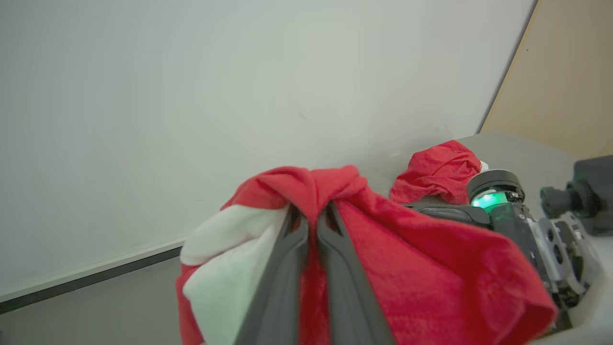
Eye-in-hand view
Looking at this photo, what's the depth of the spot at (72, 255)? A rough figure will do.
The spot at (72, 255) sits about 60 centimeters away.

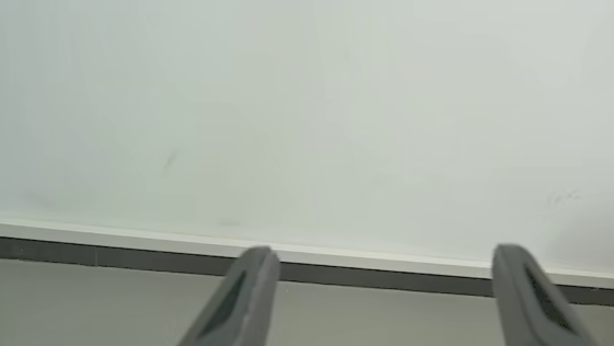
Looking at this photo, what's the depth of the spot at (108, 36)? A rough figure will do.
The spot at (108, 36) sits about 66 centimeters away.

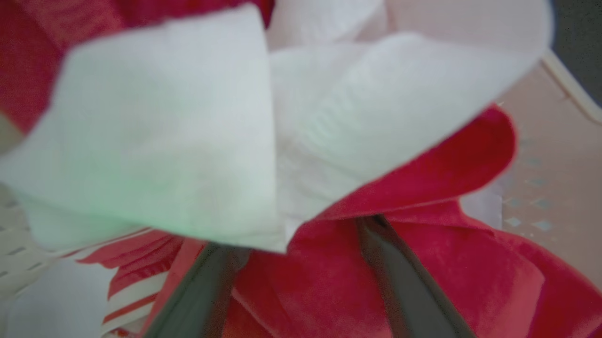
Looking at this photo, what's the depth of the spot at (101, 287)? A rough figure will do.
The spot at (101, 287) sits about 13 centimeters away.

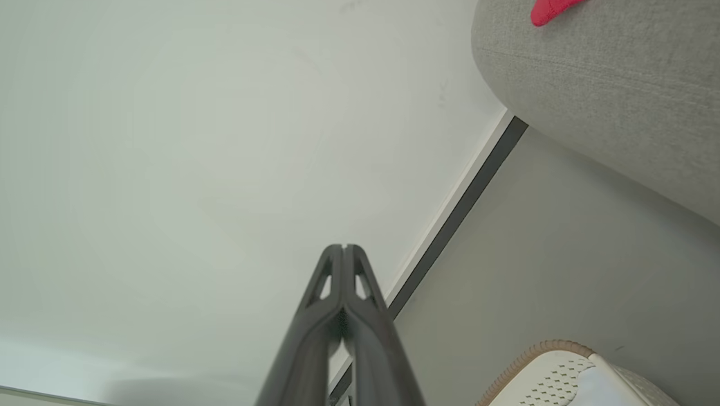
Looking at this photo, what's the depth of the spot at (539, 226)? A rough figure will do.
The spot at (539, 226) sits about 63 centimeters away.

